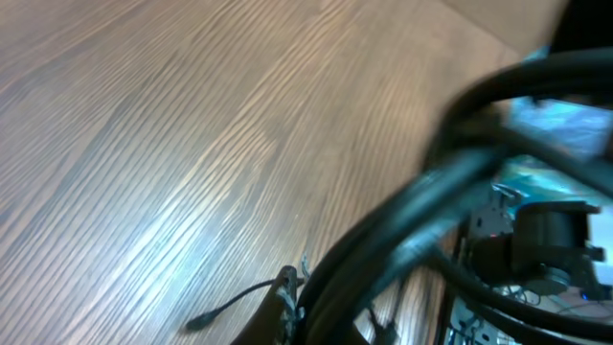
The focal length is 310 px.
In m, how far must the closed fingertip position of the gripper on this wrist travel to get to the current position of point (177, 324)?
0.28

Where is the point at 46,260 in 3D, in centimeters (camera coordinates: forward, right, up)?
(30.1, -25.5, -8.5)

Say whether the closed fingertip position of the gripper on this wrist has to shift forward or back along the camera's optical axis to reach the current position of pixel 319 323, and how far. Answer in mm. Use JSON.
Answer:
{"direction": "back", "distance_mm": 31}

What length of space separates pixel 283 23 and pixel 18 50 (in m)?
0.36

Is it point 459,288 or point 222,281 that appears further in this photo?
point 459,288

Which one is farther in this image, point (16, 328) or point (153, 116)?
point (153, 116)

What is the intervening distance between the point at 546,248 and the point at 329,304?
1.085ft

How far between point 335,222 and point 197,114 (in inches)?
9.09

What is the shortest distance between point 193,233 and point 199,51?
0.27 meters

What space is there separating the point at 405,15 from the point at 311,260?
53.7 centimetres

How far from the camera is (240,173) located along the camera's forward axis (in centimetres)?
39.6

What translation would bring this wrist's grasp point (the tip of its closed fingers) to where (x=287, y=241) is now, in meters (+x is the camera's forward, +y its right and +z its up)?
(0.286, -0.023, -0.050)

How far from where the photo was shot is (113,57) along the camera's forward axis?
0.40m

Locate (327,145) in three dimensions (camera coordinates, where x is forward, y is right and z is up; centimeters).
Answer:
(45.3, 2.9, 4.0)

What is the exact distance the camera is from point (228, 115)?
0.42 meters

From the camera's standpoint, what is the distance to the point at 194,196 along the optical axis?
14.47 inches

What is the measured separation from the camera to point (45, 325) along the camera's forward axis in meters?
0.28

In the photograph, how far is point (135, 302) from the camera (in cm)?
31.0

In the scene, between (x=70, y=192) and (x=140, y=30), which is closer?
(x=70, y=192)

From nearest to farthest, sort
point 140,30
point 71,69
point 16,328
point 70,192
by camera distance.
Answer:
point 16,328 < point 70,192 < point 71,69 < point 140,30

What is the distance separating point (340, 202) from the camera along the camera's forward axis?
423mm

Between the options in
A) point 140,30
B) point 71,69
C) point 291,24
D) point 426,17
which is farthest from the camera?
point 426,17

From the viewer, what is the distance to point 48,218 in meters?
0.32

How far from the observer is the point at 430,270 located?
1.392 feet

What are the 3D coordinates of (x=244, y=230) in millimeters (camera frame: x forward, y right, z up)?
(370, -74, -68)

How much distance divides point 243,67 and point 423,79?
0.33 metres

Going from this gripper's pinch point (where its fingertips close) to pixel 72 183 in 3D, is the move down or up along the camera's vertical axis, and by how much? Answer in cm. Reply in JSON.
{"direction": "up", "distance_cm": 2.2}
